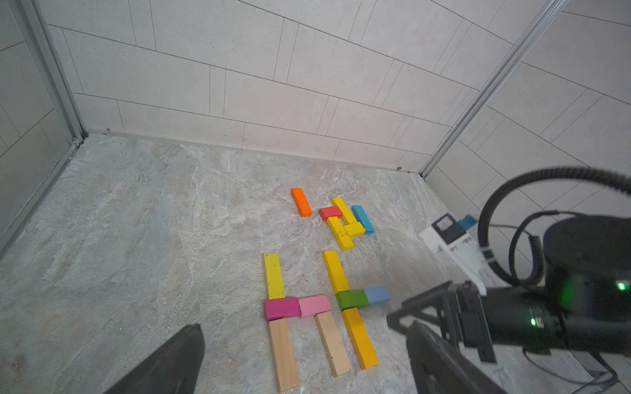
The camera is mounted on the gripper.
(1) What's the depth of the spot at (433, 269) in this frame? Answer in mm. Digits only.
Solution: 560
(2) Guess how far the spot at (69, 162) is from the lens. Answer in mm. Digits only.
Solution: 487
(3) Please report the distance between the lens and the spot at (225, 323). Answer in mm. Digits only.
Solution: 341
